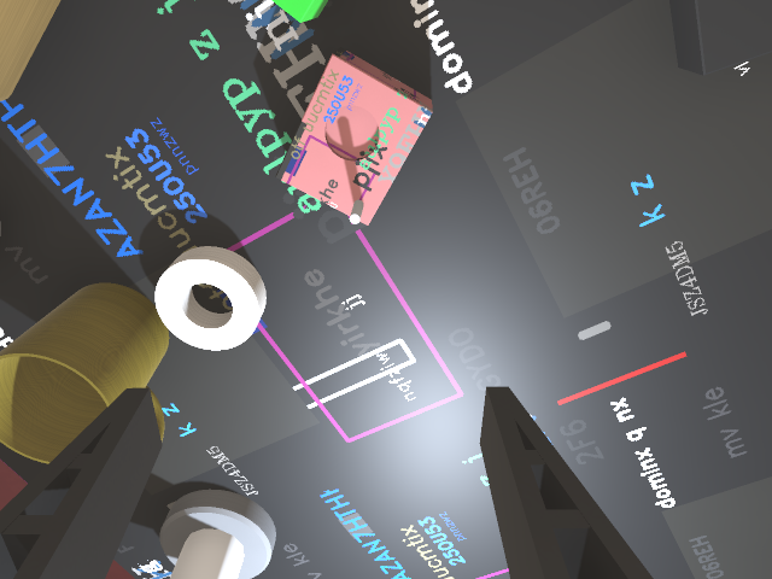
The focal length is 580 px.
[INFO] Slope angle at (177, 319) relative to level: 1°
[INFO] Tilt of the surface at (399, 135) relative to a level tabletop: 0°
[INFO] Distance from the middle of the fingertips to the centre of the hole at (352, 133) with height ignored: 2 centimetres
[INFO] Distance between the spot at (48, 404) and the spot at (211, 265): 14 centimetres
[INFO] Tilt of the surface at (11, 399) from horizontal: 88°
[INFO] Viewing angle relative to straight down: 28°
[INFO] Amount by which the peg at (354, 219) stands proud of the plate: 2 centimetres
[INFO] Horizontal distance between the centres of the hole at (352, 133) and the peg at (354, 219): 4 centimetres
